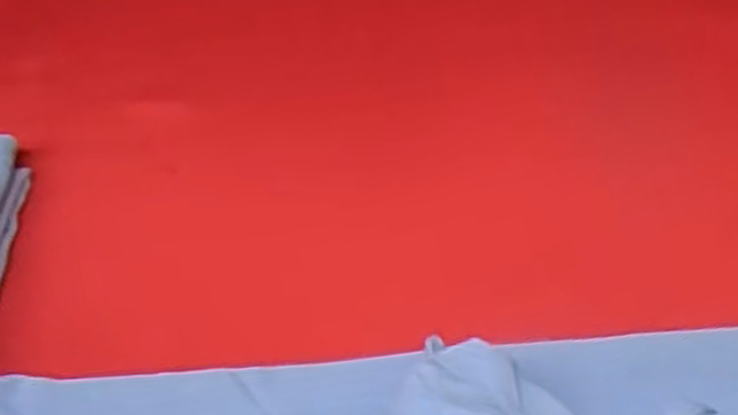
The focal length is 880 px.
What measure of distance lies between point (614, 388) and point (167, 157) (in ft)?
0.990

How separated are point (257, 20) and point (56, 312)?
8.96 inches

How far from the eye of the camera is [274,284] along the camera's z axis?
1.725 feet

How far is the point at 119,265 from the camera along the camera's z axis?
0.507m

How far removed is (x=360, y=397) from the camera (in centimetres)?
41.2

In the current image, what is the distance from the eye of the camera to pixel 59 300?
1.621 feet

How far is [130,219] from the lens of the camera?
20.49 inches

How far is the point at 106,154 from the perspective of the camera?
54.3 centimetres

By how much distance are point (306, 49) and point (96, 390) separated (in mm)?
255

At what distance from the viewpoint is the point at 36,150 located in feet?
1.782

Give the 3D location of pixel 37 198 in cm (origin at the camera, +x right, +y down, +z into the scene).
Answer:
(-18.5, -0.4, 52.5)

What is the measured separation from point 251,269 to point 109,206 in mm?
87

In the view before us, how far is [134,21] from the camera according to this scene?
602 mm

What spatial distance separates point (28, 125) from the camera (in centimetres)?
55.6

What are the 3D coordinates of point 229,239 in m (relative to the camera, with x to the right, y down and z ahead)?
(-0.080, 0.019, 0.529)

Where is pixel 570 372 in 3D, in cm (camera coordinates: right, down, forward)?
(8.8, 7.2, 37.8)

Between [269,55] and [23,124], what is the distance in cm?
15.2
